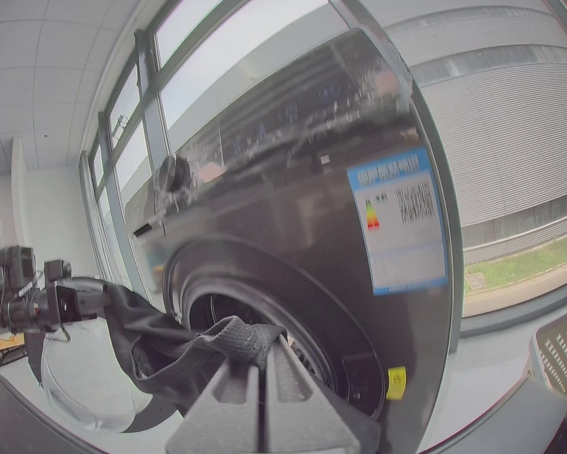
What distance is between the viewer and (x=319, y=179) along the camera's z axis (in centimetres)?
17.3

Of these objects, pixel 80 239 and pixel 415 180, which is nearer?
pixel 415 180

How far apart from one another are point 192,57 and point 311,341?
5.541 ft

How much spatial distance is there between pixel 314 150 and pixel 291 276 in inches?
5.27

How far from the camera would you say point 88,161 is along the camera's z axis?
7.230 ft

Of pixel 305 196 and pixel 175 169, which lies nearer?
pixel 305 196

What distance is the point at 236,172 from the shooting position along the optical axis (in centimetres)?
20.4

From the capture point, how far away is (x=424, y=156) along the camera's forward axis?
0.433ft

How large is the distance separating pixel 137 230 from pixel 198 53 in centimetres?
137.0

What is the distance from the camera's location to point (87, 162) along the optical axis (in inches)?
85.01

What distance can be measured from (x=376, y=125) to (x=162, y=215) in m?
0.339

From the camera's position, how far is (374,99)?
13.1cm

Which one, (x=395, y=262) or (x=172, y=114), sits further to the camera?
(x=172, y=114)

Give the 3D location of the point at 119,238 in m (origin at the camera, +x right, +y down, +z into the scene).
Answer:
(-2.063, 0.145, 1.898)

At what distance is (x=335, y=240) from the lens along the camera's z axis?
17.9 cm

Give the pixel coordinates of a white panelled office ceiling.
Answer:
(13, 24)

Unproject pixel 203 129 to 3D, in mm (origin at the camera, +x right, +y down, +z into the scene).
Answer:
(-108, -137, 234)

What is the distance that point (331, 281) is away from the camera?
0.622 ft
